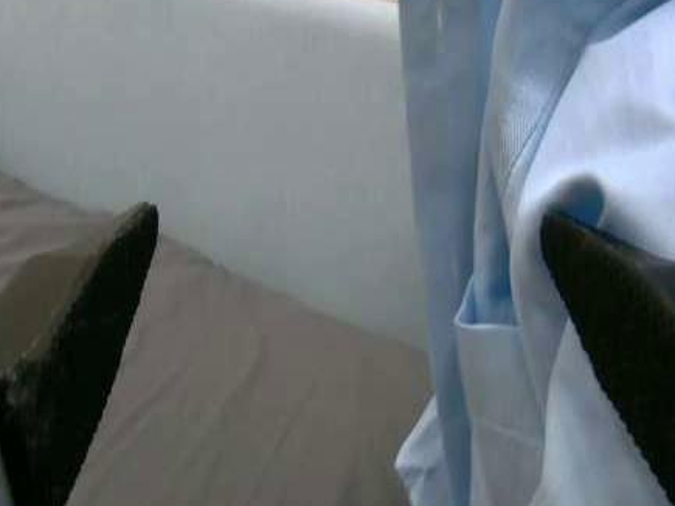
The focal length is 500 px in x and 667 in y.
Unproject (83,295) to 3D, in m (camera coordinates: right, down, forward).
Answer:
(-0.048, 0.006, 0.092)

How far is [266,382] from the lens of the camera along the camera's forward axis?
0.56 m

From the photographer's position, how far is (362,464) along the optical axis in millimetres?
496

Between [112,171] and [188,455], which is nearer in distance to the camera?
[188,455]

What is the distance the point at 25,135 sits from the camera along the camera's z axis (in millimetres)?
741

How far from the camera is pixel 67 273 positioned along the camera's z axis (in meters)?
0.10

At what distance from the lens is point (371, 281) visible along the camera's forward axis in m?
0.66

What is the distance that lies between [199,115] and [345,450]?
37.8cm

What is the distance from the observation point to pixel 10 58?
71.7 centimetres

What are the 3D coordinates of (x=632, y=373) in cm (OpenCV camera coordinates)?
(5.7, 1.7, 10.2)

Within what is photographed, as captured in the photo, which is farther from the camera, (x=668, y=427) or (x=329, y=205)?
(x=329, y=205)

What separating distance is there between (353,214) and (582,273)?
0.53 metres

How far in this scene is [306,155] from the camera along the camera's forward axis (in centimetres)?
63.9

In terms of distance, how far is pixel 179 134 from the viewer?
0.68 metres

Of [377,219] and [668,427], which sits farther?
[377,219]

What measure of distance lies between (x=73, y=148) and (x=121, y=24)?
0.17 metres

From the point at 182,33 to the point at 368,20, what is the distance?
9.74 inches

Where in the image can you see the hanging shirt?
(623, 56)
